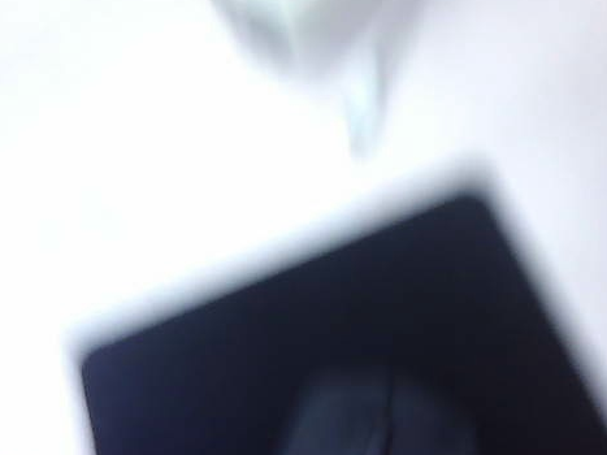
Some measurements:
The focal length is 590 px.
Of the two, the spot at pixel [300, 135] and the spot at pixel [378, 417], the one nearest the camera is the spot at pixel [378, 417].
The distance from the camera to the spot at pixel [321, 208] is 26.0 cm.
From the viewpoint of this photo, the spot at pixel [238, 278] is 25.4 cm away.
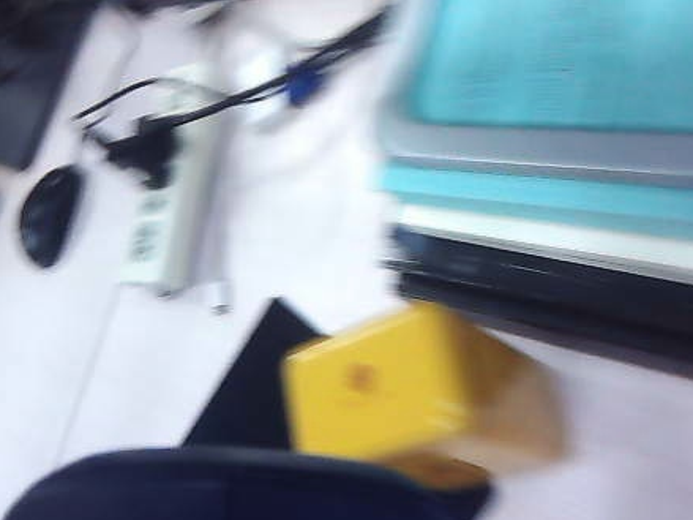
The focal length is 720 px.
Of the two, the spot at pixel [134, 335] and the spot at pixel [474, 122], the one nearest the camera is the spot at pixel [474, 122].
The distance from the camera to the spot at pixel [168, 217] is 58.7 cm.
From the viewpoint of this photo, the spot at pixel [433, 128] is 36.6 cm away.
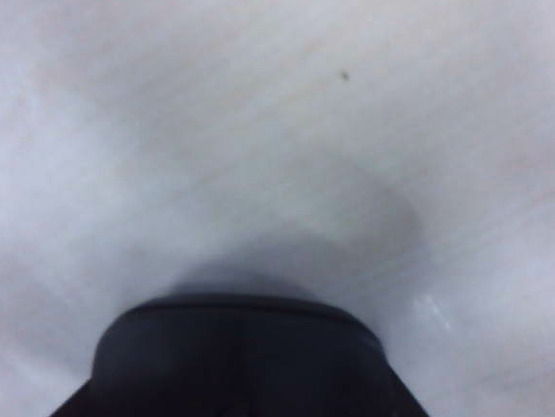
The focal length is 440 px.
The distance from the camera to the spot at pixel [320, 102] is 7.6 cm.
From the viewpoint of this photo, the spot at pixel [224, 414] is 7.6 cm away.
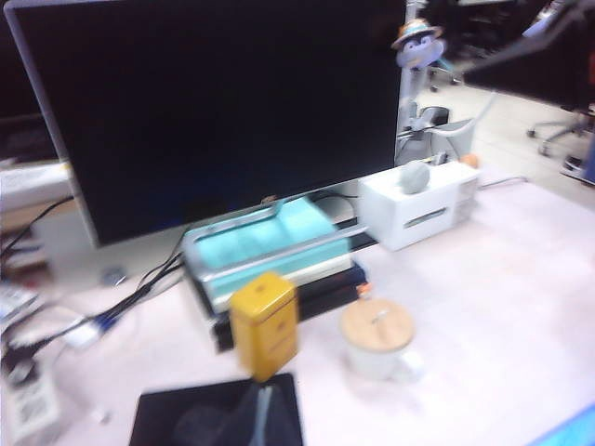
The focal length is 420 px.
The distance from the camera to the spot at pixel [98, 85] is 51.1 cm.
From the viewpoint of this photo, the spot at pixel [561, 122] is 335.0 cm away.
